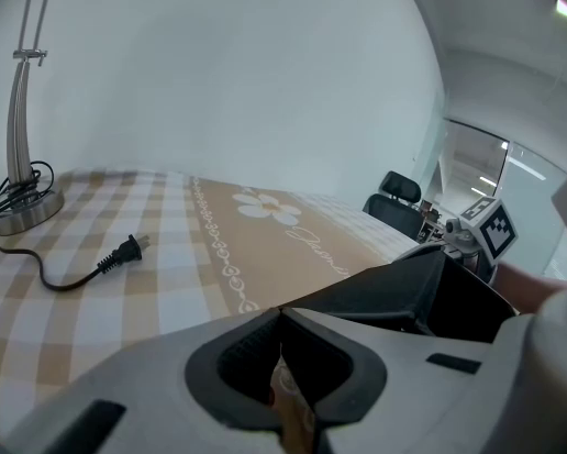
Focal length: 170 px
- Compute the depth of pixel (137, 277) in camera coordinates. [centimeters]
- About 12.4 centimeters from the camera.
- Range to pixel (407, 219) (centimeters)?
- 111.6 centimeters or so.
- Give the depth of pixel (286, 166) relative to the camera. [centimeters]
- 57.1 centimeters from the camera.
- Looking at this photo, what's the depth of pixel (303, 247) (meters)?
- Roughly 0.271 meters.
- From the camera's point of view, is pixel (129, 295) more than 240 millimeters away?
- no
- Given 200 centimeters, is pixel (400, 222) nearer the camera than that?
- yes
